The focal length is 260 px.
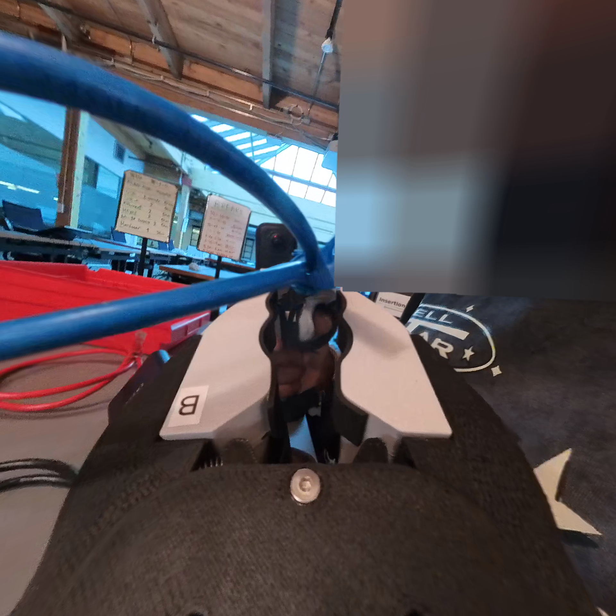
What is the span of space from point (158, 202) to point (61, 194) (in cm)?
353.2

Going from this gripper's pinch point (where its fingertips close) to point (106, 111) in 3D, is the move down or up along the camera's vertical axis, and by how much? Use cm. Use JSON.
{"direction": "up", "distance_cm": 2.2}

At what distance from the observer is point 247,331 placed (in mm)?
94

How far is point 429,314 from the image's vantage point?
0.912ft

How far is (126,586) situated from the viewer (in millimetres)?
38

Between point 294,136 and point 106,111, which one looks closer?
point 106,111

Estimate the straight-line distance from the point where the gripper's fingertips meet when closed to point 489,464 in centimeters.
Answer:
10.6

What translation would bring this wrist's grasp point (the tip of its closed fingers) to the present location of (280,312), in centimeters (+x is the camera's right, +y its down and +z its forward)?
(-2.1, 1.4, 6.1)

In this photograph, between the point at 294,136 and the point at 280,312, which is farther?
the point at 294,136

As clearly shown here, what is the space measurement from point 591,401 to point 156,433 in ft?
0.643

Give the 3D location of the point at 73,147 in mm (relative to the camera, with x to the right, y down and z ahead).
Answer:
(-3217, -2208, 3547)

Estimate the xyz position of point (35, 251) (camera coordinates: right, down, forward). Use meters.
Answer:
(-2.134, -0.441, 2.023)

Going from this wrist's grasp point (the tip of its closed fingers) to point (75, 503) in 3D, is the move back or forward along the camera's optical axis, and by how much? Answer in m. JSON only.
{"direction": "back", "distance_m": 0.093}

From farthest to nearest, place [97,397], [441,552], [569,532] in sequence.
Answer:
1. [97,397]
2. [569,532]
3. [441,552]

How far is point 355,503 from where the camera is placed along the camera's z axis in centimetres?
4.7

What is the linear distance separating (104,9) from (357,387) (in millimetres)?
5246

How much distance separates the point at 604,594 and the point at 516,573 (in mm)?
121

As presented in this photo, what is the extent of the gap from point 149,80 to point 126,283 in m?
4.663

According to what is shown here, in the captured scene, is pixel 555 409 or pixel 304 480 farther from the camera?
pixel 555 409

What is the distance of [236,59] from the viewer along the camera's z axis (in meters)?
3.404

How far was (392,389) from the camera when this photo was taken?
0.239 feet

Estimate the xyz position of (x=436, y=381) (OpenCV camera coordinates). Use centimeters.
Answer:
(3.7, 2.1, 7.5)

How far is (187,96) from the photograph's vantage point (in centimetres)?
367.2

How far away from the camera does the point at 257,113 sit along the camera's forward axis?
381.0 centimetres

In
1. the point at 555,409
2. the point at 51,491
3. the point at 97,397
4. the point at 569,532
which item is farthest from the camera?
the point at 97,397

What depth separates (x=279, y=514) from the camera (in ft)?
0.150

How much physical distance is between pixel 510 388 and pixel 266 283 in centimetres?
18.1
